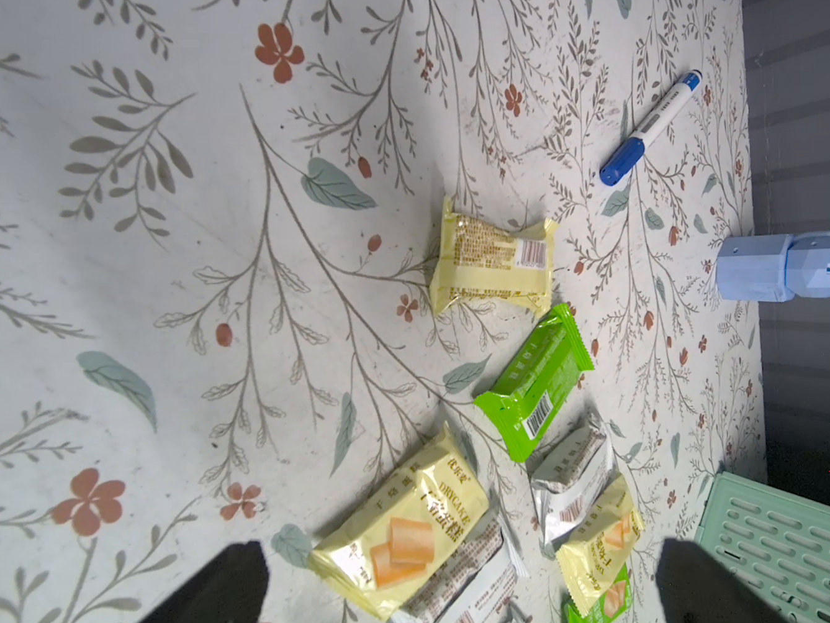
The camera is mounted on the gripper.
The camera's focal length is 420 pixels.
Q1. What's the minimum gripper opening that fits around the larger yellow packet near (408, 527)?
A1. Something like 4.6 centimetres.

